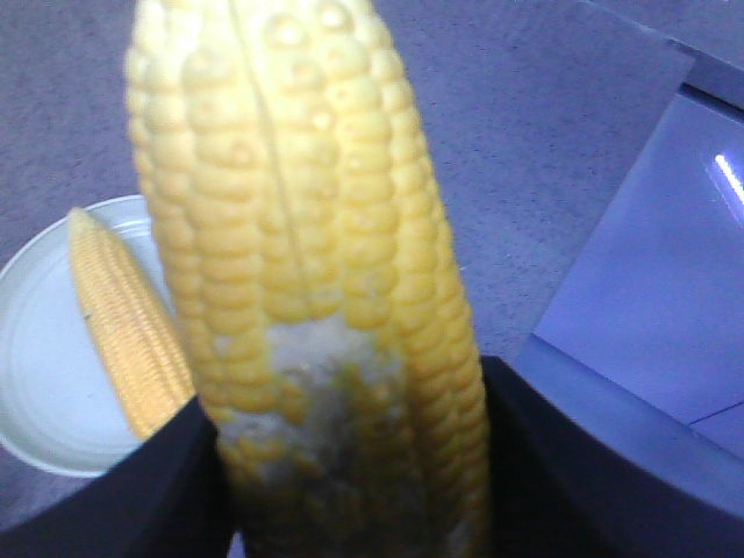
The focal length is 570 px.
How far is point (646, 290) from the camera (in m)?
0.886
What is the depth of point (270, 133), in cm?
7.5
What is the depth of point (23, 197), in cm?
45.7
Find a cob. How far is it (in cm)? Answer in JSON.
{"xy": [287, 183], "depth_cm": 7.6}
